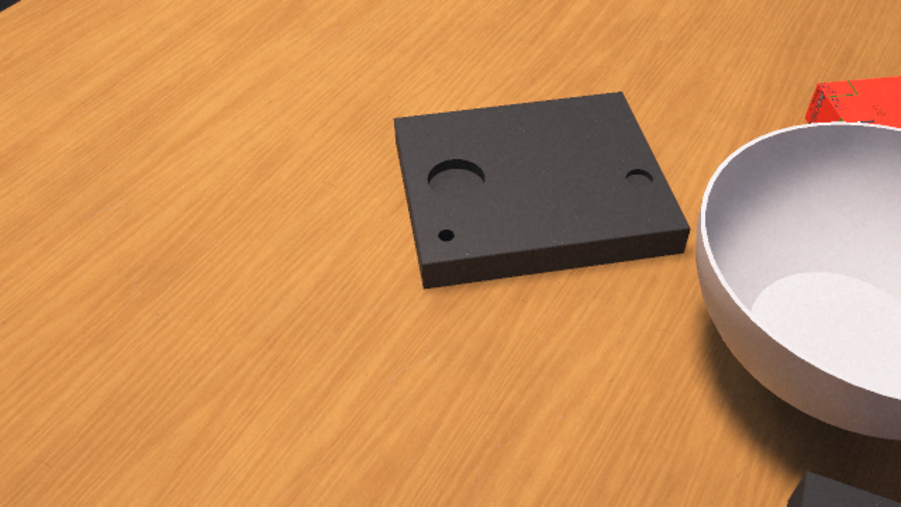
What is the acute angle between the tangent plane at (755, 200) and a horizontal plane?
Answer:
65°
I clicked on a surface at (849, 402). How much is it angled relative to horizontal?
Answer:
84°
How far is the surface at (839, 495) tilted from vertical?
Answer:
90°
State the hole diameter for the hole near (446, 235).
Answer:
0.9 centimeters
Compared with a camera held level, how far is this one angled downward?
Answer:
48°
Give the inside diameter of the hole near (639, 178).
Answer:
1.6 centimeters
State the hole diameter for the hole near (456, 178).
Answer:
3.5 centimeters
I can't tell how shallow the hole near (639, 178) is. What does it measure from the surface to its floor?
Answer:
0.4 centimeters
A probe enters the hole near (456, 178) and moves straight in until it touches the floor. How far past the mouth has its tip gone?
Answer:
0.8 centimeters
